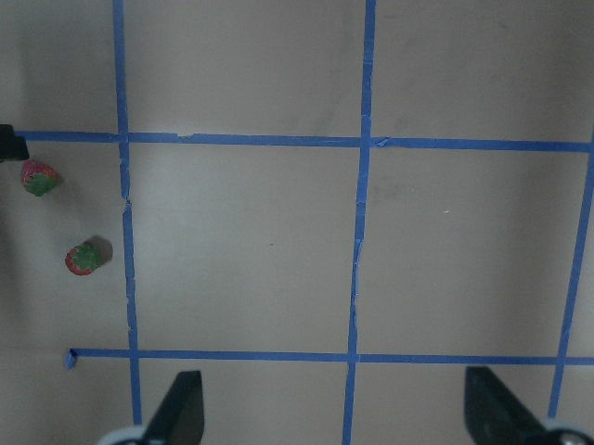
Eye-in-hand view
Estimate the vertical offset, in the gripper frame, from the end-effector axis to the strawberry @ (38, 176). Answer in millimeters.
77 mm up
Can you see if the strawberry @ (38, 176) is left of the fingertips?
yes
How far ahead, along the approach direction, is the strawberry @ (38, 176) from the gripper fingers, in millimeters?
262 mm
